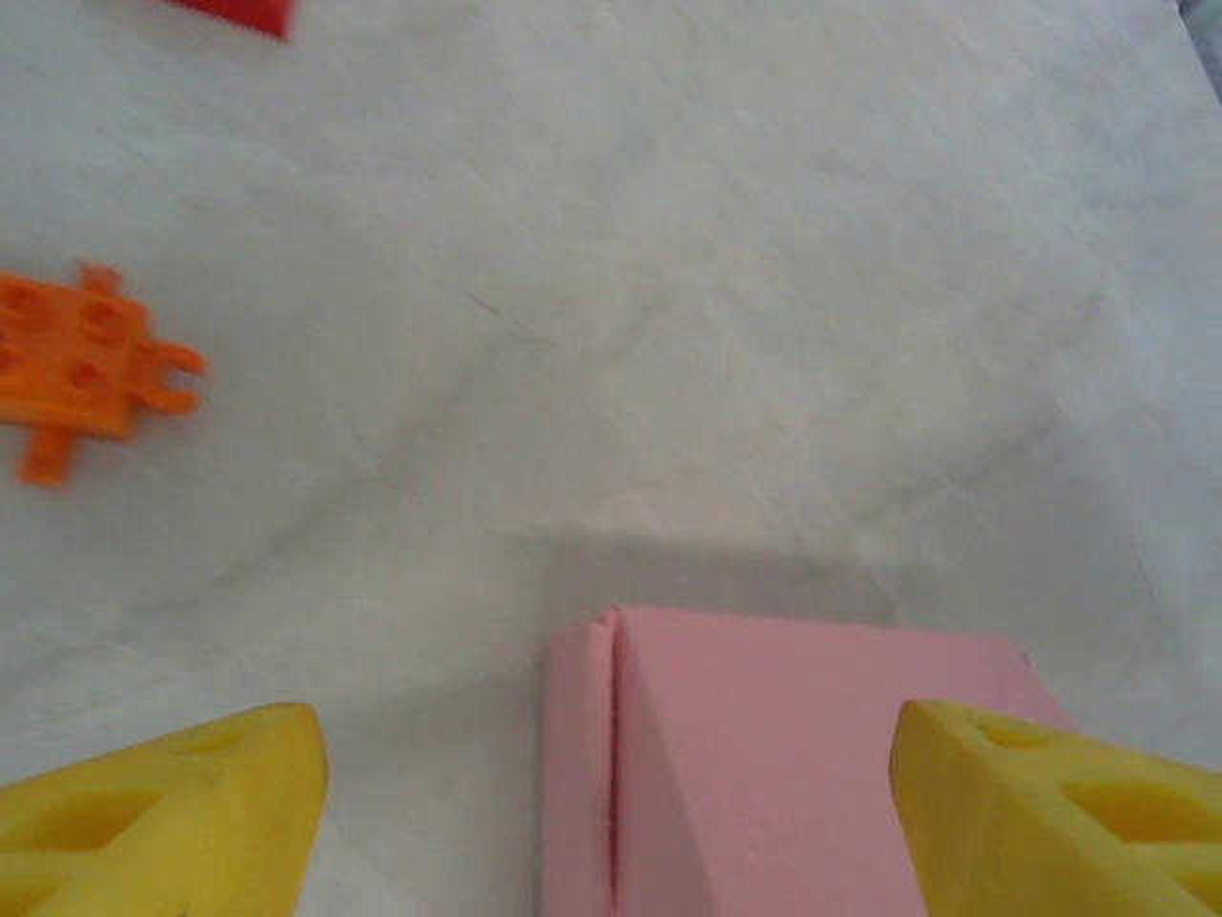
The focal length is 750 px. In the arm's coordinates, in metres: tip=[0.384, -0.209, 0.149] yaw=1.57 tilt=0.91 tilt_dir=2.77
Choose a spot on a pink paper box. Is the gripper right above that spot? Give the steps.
Pink paper box: pixel (718, 746)
Going straight down, the gripper lands at: (403, 751)
Error right in the image ≈ 0.057 m
Error up in the image ≈ 0.000 m
Image right, in the arm's axes = (cos(yaw), sin(yaw)) = (cos(1.57), sin(1.57)) = (0.001, 1.000)
Image up, in the arm's axes = (-sin(yaw), cos(yaw)) = (-1.000, 0.001)
Move = error right · image right + error up · image up = 0.057 · (0.001, 1.000) + 0.000 · (-1.000, 0.001) = (0.000, 0.057) m
Target = tip + move = (0.384, -0.209) + (0.000, 0.057) = (0.384, -0.152) m
Length of the move = √(0.000² + 0.057²) = 0.057 m
Lined up (within 0.02 m)? 0.057 ≥ 0.02, so no
